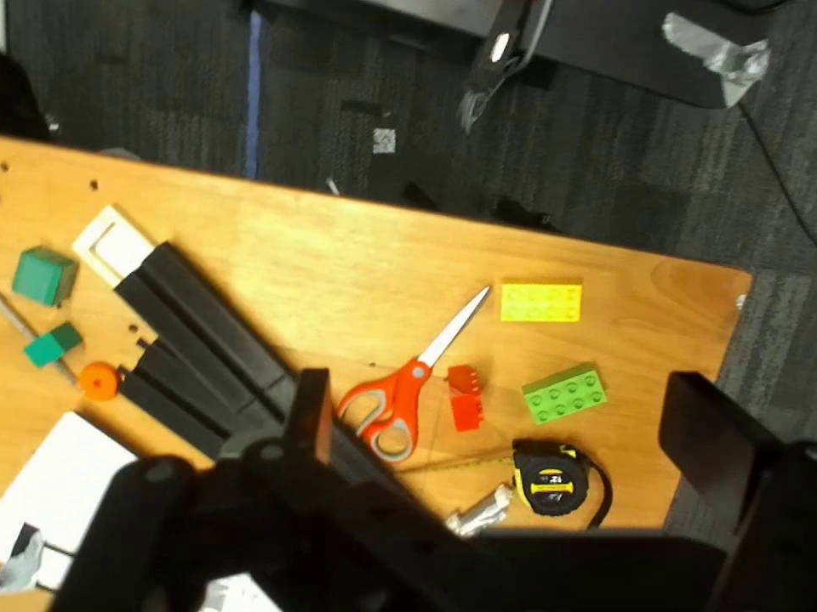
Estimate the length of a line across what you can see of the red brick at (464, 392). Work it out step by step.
Real size ≈ 5.6 cm
Edge pixels: (461, 366), (470, 431)
Size in the image = √((470 - 461)² + (431 - 366)²) = 66 px
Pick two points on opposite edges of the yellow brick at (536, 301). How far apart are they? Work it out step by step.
Real size ≈ 6.5 cm
Edge pixels: (500, 301), (580, 303)
Size in the image = √((580 - 500)² + (303 - 301)²) = 80 px
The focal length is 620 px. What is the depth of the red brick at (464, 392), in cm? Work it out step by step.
Depth = focal length × real size / size in the image = 620 × 5.6 / 66 = 52.6 cm
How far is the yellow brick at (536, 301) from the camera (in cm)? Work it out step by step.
Depth = focal length × real size / size in the image = 620 × 6.5 / 80 = 50.4 cm
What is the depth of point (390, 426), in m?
0.568
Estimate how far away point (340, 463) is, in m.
0.561
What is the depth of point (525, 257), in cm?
52.2
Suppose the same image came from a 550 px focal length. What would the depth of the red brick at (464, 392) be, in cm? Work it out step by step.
Depth = focal length × real size / size in the image = 550 × 5.6 / 66 = 46.7 cm
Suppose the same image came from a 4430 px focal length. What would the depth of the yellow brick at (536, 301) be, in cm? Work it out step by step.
Depth = focal length × real size / size in the image = 4430 × 6.5 / 80 = 359.9 cm
